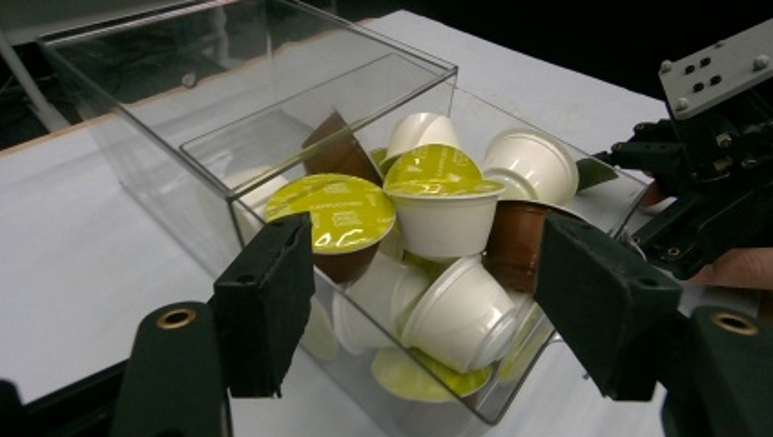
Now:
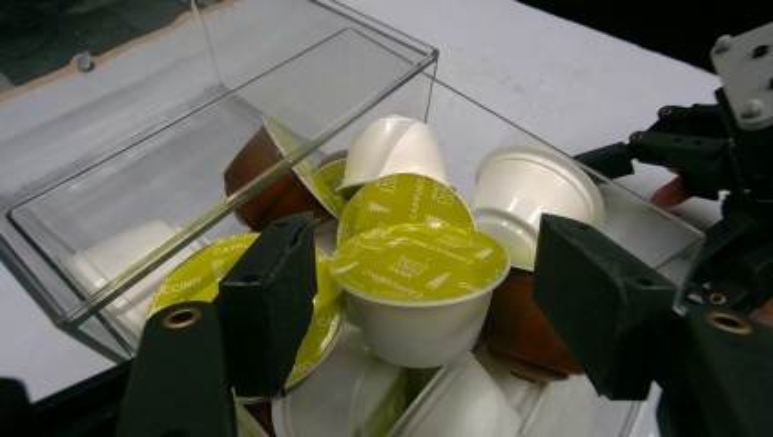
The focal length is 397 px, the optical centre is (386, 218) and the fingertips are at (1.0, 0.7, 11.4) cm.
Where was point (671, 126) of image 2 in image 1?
[644, 138]
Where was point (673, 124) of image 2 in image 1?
[646, 137]
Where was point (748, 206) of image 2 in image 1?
[696, 186]
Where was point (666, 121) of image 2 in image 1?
[640, 134]
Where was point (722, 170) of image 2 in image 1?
[681, 165]
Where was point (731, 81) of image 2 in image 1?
[671, 90]
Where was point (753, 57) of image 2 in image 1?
[685, 73]
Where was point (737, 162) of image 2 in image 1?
[688, 156]
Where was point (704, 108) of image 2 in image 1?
[667, 122]
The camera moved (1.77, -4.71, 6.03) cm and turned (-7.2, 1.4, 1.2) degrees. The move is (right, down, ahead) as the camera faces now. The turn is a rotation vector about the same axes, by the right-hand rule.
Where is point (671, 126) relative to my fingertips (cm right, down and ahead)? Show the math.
Same point in image 1: (644, 138)
Lens distortion: small
Without the rotation = (644, 138) rotated by (7.2, -1.4, -1.2) degrees = (637, 81)
Shift in y = 81 - 126 = -45 px
Pixels from centre = 81 - 218 = -137 px
Depth = (focal length * move down - pixels from centre * move ahead) / shift = (397 * (-4.71) - (-137) * 6.03) / (-45) = (-1869.87 - (-826.11)) / (-45) = -1043.76 / (-45) = 23.2 cm
Right of the camera ≈ 16.9 cm
Down from the camera ≈ -5.4 cm
Offset = (right, down, depth) - fingertips = (16.9, -5.4, 23.2) - (1.0, 0.7, 11.4) = (15.9, -6.1, 11.8) cm
Between the fingers? no
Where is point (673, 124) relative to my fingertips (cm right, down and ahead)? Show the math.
Same point in image 1: (646, 137)
Lens distortion: small
Without the rotation = (646, 137) rotated by (7.2, -1.4, -1.2) degrees = (639, 80)
Shift in y = 80 - 124 = -44 px
Pixels from centre = 80 - 218 = -138 px
Depth = (focal length * move down - pixels from centre * move ahead) / shift = (397 * (-4.71) - (-138) * 6.03) / (-44) = (-1869.87 - (-832.14)) / (-44) = -1037.73 / (-44) = 23.6 cm
Right of the camera ≈ 17.2 cm
Down from the camera ≈ -5.7 cm
Offset = (right, down, depth) - fingertips = (17.2, -5.7, 23.6) - (1.0, 0.7, 11.4) = (16.2, -6.4, 12.2) cm
Between the fingers? no
